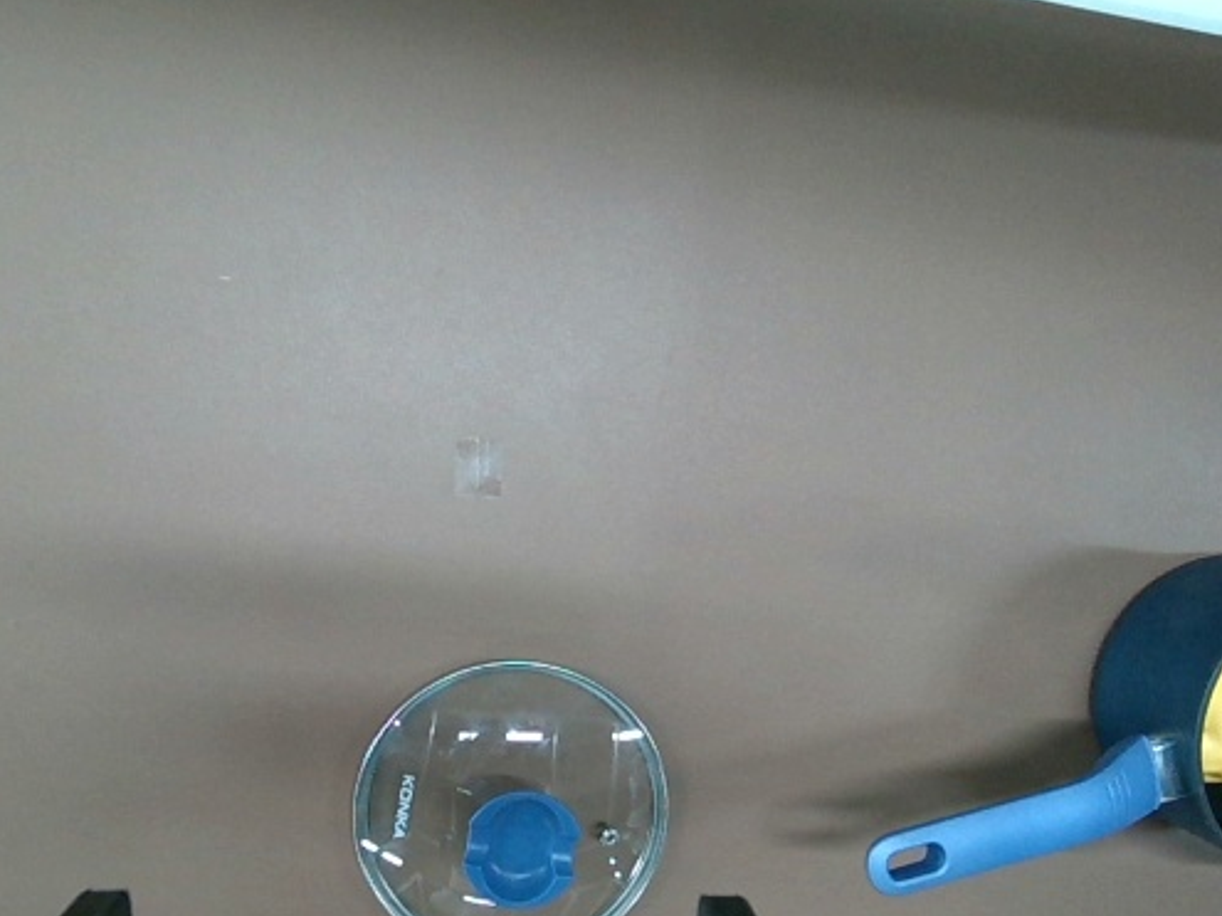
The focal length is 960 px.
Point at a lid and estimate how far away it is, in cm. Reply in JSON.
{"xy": [512, 798], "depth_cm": 46.6}
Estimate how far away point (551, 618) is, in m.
0.511
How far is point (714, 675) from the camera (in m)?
0.520
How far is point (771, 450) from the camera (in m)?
0.508
